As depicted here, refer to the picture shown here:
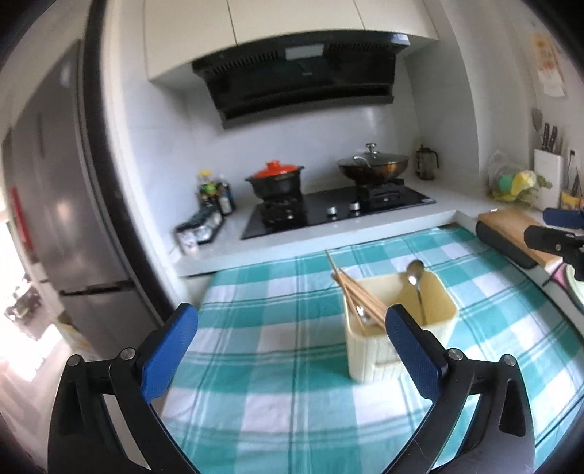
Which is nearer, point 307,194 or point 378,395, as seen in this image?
point 378,395

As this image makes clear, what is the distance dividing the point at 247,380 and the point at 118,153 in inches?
26.95

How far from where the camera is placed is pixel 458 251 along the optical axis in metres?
0.530

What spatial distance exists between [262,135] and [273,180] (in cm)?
39.7

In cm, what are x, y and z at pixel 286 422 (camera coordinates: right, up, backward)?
(-0.6, -27.8, -26.4)

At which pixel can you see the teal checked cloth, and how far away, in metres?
(277,291), 0.579 metres

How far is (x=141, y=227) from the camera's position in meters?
0.588

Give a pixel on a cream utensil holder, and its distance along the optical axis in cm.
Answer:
(368, 356), 26.3 cm

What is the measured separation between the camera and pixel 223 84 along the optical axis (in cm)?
78.8

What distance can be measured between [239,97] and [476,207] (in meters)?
1.092

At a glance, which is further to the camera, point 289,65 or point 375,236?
point 289,65

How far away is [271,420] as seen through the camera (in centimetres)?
27.0

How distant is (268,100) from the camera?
898 millimetres

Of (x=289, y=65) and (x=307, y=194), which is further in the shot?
(x=307, y=194)

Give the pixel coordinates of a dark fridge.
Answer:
[54, 218]

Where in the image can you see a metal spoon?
[415, 274]

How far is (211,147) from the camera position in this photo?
108.6 cm

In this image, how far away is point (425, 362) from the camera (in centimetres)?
6.7

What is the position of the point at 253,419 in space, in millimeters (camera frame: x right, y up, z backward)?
(-59, -285, -275)

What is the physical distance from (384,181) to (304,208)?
1.169 ft

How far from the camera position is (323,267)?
63.1 cm
